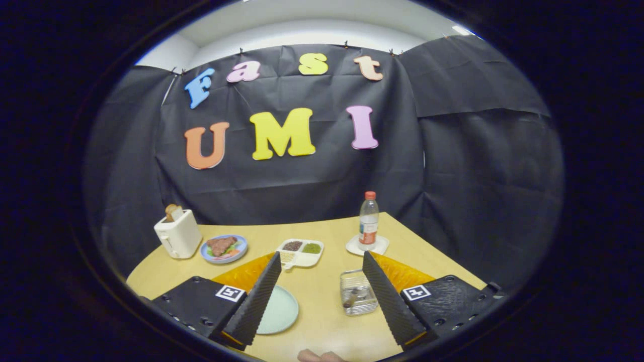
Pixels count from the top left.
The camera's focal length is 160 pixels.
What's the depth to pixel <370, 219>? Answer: 45.8 centimeters
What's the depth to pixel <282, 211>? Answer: 87.4 centimeters
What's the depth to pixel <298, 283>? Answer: 34.9 centimeters
